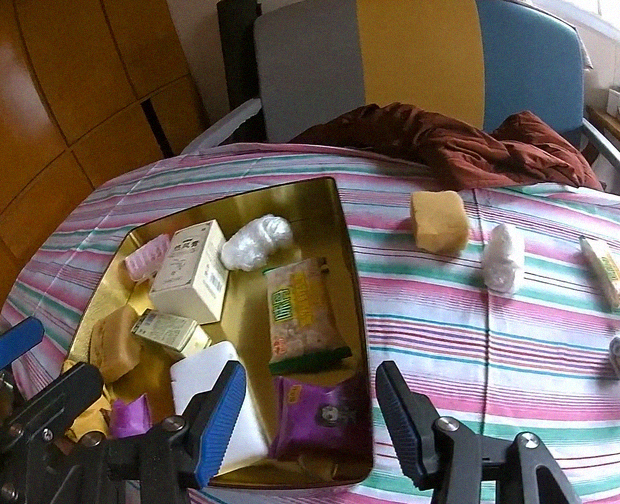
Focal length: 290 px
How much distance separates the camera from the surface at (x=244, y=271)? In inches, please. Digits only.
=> 12
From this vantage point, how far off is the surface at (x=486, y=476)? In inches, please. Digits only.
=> 2
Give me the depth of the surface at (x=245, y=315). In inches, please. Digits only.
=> 10
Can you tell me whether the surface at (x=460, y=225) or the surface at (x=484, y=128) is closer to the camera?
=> surface at (x=460, y=225)
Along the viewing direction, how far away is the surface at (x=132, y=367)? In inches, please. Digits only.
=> 9
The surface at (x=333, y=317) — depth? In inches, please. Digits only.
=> 9
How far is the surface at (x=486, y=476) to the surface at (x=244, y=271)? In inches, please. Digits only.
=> 11
